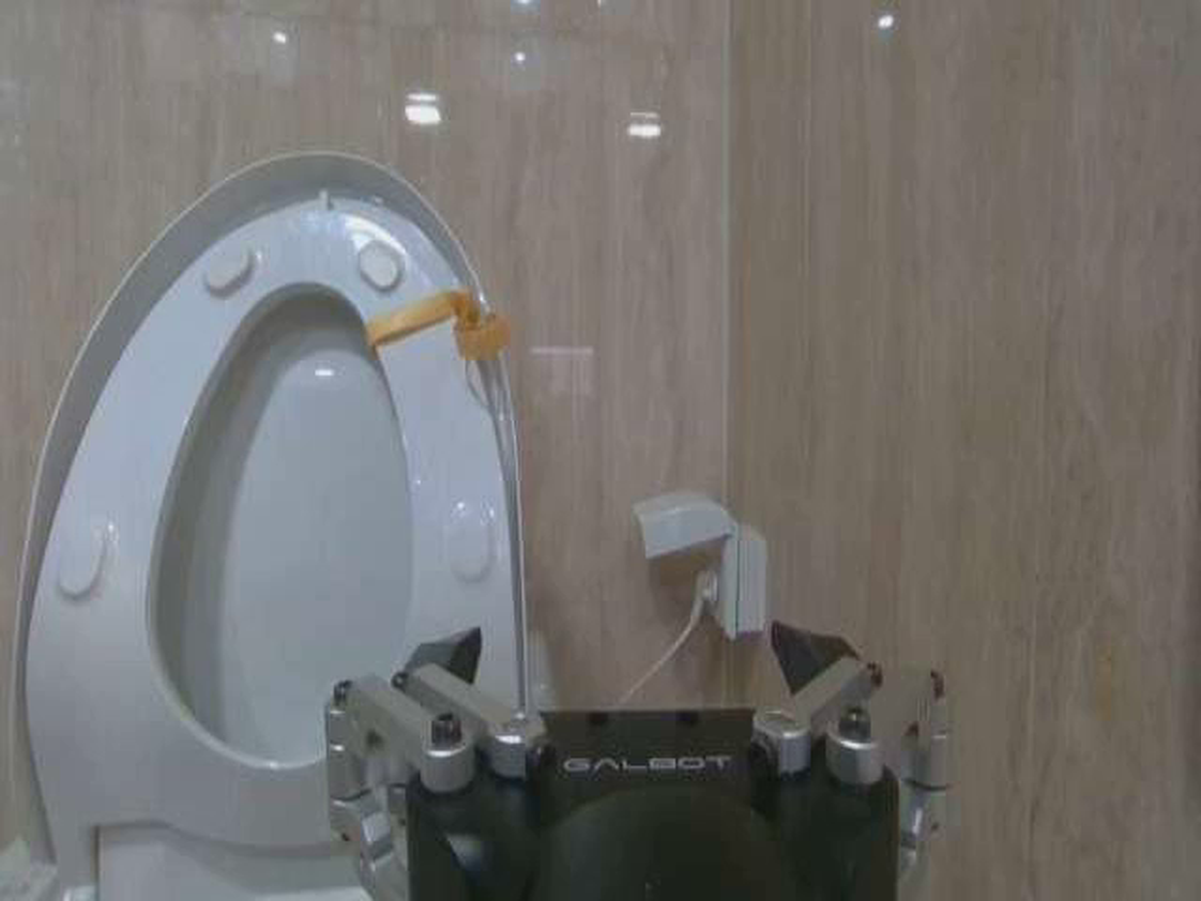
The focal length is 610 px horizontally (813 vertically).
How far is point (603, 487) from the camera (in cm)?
83.6
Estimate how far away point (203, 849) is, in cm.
43.2
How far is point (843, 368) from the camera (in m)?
0.612
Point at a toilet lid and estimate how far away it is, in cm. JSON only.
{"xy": [273, 502], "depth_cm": 53.8}
